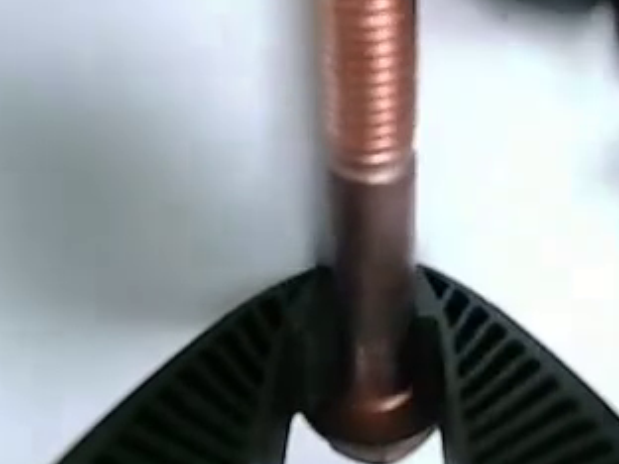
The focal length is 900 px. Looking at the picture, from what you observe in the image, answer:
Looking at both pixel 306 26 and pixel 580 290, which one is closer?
pixel 306 26

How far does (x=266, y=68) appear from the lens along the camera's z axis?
3.80 inches

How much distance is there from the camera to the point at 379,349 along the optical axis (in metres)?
0.120

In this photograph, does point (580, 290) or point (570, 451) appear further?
point (580, 290)

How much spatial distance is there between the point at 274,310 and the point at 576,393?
1.57 inches

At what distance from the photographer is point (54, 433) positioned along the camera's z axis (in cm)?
14.3

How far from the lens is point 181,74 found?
3.79 inches

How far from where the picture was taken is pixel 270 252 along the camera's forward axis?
0.383ft

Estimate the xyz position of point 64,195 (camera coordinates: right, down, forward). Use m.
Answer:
(-0.028, -0.004, 0.108)

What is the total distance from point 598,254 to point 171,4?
66mm

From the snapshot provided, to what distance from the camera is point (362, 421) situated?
0.126 meters

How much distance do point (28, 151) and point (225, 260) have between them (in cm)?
2.8

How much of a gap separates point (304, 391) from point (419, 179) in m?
0.032

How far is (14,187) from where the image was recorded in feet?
0.351

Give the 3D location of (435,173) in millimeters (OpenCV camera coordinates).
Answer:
(16, -7, 110)

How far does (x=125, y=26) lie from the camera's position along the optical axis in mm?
92

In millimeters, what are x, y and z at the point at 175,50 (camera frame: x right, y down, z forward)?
(-14, -19, 94)

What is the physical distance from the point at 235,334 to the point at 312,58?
0.038 metres

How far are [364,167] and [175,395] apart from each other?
3.4cm

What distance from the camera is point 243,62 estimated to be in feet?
0.314

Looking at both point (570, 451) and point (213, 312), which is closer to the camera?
point (570, 451)
